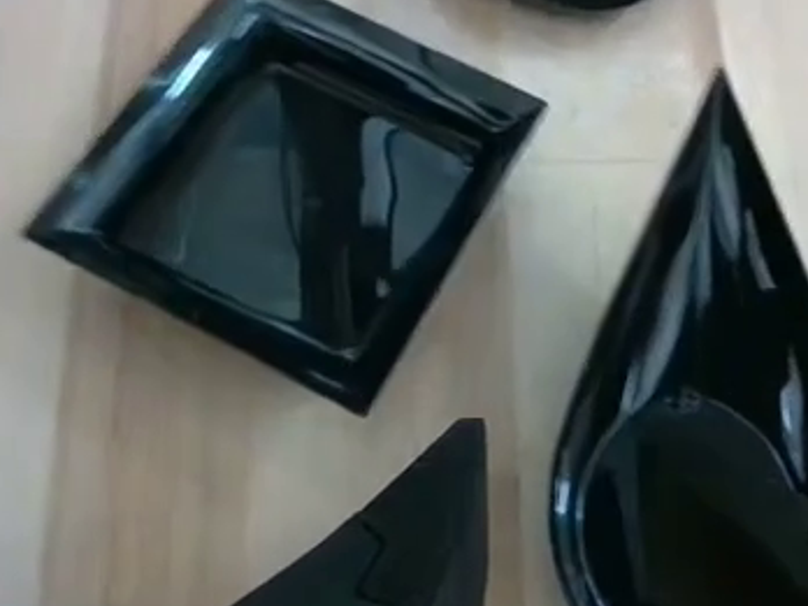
Prompt: Looking at this photo directly, which side of the picture is the square plate at pixel (270,203) on, left or right?
Response: Left.

Prompt: If the robot shifts sideways to the camera's right, does it go away from or toward the square plate at pixel (270,203)?
Response: Away from.

